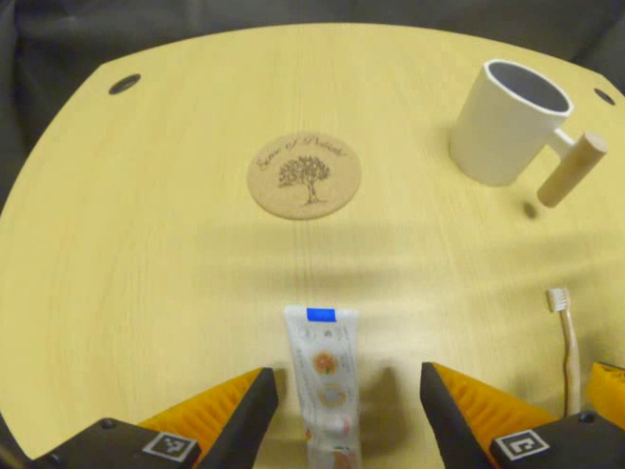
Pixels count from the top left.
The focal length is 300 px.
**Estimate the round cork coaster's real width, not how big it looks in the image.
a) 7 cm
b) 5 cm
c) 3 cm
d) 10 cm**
d)

